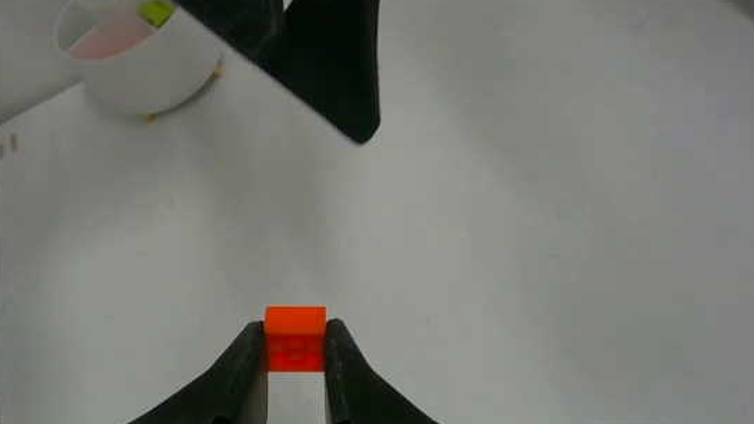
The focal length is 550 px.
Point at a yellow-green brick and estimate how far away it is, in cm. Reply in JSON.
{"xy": [156, 11], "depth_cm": 50.2}
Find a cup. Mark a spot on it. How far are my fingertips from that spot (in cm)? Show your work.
Where the fingertips would meet: pixel (298, 334), depth: about 14.9 cm
Cup: pixel (148, 87), depth: about 52.5 cm
Ahead = object depth - fingertip depth = 52.5 - 14.9 = 37.6 cm
Right of the fingertips: about -15.7 cm
Down from the fingertips: about -18.8 cm
Straight-line distance = sqrt(ahead^2 + right^2 + down^2) = sqrt(37.6^2 + (-15.7)^2 + (-18.8)^2) = 44.9 cm
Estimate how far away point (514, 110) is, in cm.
45.1
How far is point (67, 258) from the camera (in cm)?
52.5
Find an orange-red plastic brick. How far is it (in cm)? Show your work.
Position in the image: (296, 339)
Opposite edges: (295, 306), (295, 371)
Span in pixels = 371 - 306 = 65 px
True span: about 1.7 cm
Depth = focal length * true span / span in pixels = 550 * 1.7 / 65 = 14.4 cm
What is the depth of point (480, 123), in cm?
45.5
